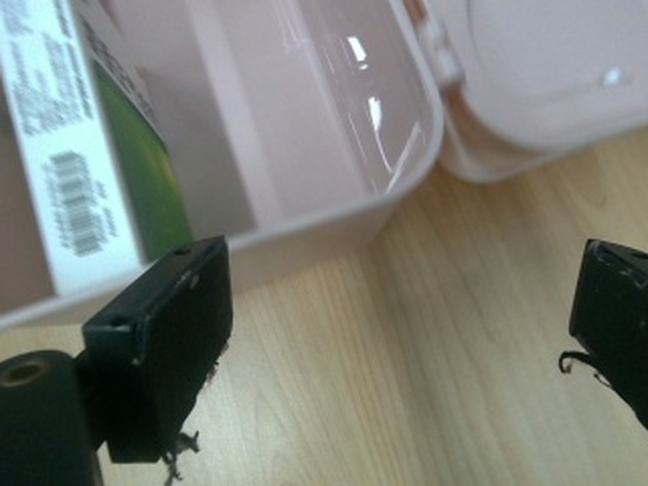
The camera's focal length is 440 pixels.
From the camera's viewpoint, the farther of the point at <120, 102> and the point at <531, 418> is the point at <531, 418>.
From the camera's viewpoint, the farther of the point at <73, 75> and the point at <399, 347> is the point at <399, 347>.
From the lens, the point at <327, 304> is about 0.242 metres away.
